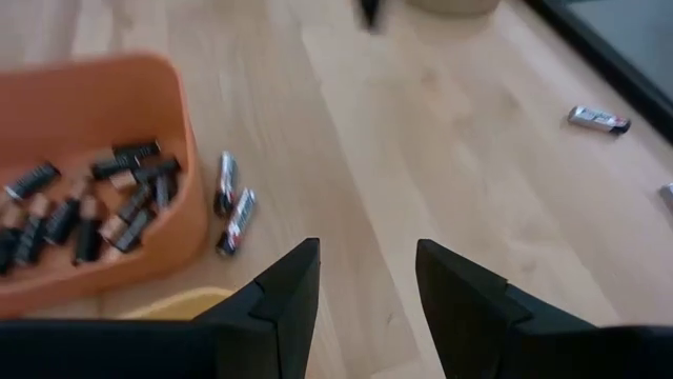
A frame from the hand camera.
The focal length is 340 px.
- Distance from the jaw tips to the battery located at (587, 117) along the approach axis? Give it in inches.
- about 9.0 in
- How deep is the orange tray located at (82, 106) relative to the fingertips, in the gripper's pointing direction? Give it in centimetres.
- about 15.6 cm
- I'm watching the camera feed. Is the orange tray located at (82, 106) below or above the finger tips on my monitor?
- above
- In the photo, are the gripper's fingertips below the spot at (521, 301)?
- no
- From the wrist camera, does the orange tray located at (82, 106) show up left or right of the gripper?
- left
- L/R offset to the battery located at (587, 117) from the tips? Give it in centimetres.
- right by 22.4 cm
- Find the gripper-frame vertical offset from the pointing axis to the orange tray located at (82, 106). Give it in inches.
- up by 1.0 in
